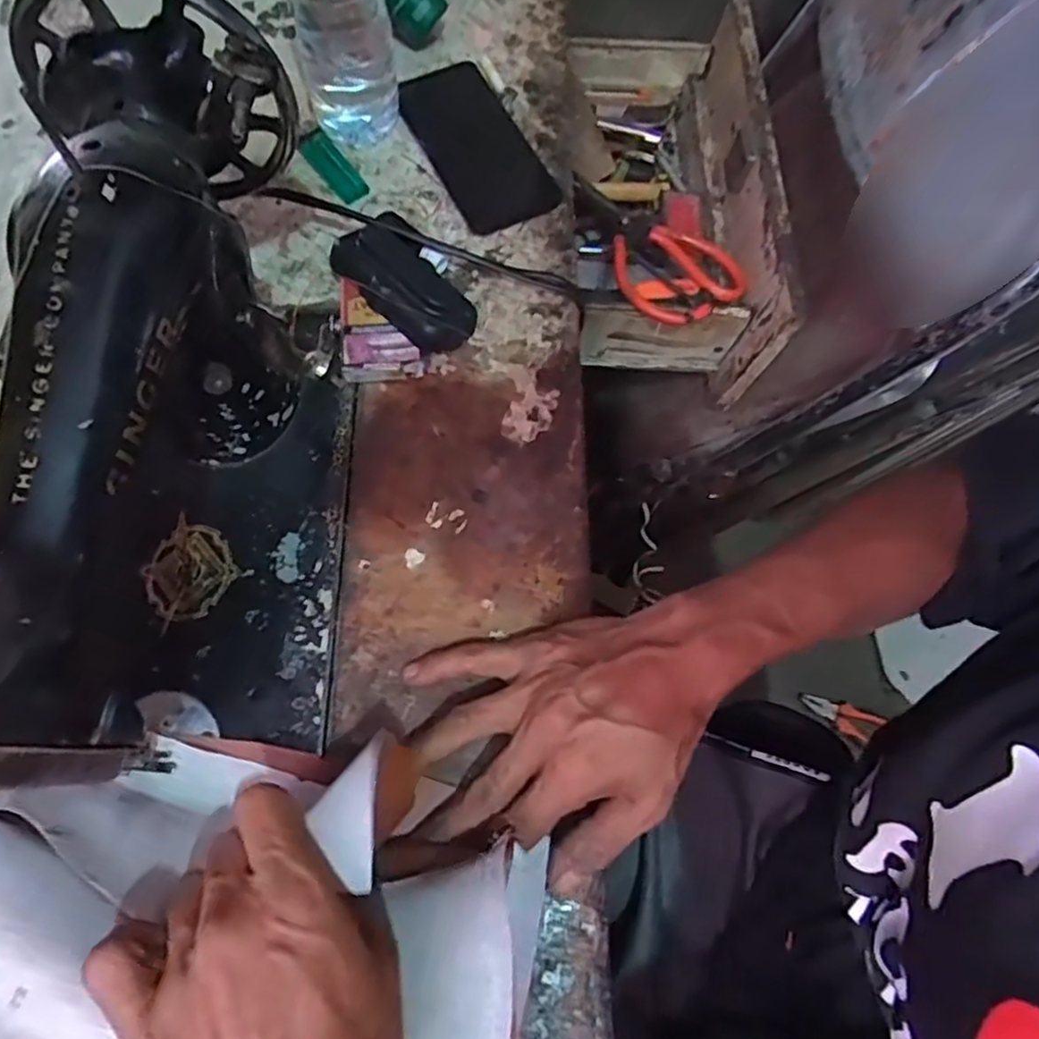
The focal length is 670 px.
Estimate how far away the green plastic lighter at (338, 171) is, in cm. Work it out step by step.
Endpoints: (304, 134), (360, 199)
Physical span: about 6.6 cm
Span in pixels = sqrt((360 - 304)^2 + (199 - 134)^2) = 86 px
Depth = focal length * physical span / span in pixels = 670 * 6.6 / 86 = 51.4 cm
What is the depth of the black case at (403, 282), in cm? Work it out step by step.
Endpoints: (348, 233), (464, 343)
Physical span: about 10.9 cm
Span in pixels = sqrt((464 - 348)^2 + (343 - 233)^2) = 160 px
Depth = focal length * physical span / span in pixels = 670 * 10.9 / 160 = 45.6 cm
